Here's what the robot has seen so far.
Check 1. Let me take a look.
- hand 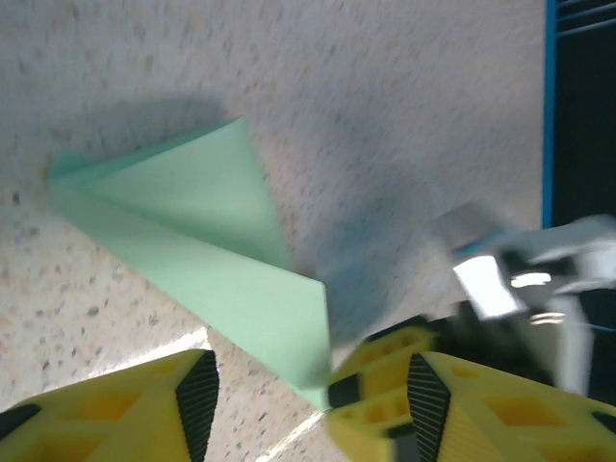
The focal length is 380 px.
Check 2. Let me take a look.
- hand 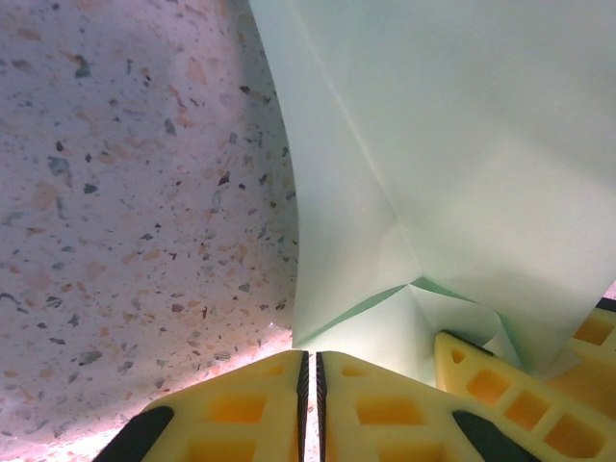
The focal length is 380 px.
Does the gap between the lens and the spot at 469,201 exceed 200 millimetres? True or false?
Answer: False.
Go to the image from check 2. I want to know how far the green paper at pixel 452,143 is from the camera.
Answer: 97 millimetres.
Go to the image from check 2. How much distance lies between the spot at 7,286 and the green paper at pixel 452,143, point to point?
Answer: 103 millimetres.
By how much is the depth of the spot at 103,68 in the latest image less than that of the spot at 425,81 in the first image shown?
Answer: 219 millimetres.
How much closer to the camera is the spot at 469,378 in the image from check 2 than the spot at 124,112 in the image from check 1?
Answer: 34 millimetres.
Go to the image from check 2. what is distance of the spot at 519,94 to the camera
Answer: 86 millimetres.
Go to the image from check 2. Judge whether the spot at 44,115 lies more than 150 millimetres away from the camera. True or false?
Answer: False.
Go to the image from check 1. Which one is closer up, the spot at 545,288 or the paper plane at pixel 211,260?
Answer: The spot at 545,288.
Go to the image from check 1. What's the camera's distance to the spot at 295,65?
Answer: 199 millimetres.
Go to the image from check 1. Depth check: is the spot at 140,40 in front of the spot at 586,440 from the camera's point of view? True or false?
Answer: False.
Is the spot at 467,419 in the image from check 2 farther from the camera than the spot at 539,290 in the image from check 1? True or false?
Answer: False.
